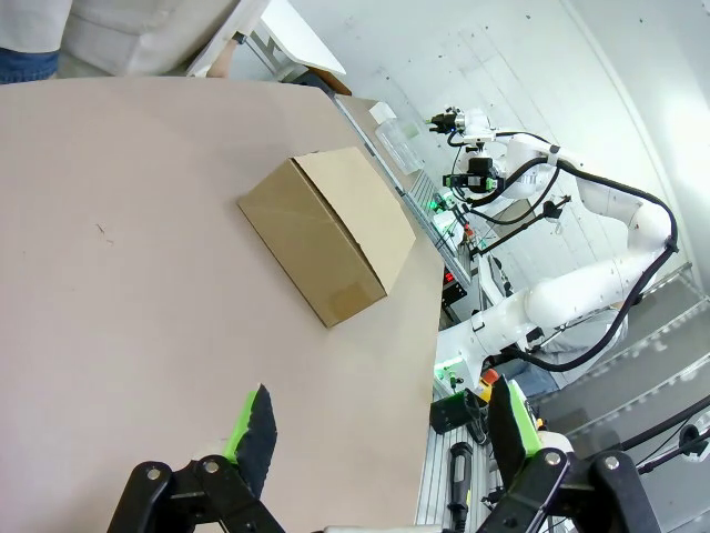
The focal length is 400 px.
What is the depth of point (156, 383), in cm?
25.0
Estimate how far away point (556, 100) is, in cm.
290.5
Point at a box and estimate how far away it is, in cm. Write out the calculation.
Location: (324, 211)
Opposite edges: (287, 160), (385, 295)
Size in the image = sqrt((385 - 287)^2 + (295 - 160)^2) = 167 px
Real size: about 17.3 cm
Distance = focal length * real size / size in the image = 400 * 17.3 / 167 = 41.4 cm
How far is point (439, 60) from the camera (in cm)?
300.3
